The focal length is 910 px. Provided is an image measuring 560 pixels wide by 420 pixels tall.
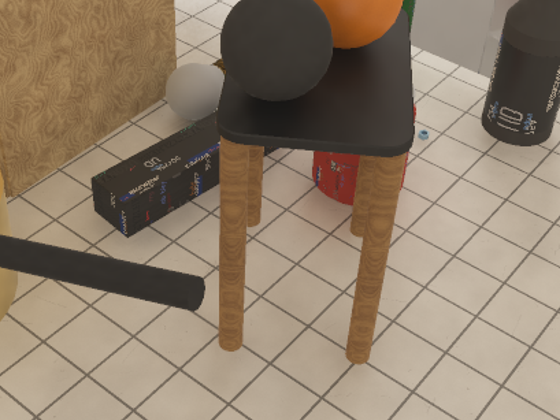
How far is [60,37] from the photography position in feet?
2.425

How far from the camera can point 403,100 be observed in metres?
0.554

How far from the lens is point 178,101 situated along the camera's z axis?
840 millimetres

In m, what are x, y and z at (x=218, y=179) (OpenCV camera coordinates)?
(-0.055, -0.027, 0.800)

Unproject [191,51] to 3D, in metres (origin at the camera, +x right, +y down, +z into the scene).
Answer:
(-0.095, -0.170, 0.962)

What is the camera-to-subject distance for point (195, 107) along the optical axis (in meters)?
0.840

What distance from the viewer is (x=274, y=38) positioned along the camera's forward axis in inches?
19.65

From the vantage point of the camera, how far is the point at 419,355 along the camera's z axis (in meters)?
0.674

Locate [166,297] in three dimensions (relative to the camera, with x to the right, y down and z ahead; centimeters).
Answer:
(-6.9, 5.3, 55.0)

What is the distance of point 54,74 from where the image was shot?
0.752 m

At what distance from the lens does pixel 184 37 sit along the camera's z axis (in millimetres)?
982

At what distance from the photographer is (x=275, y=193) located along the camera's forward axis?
2.622 ft
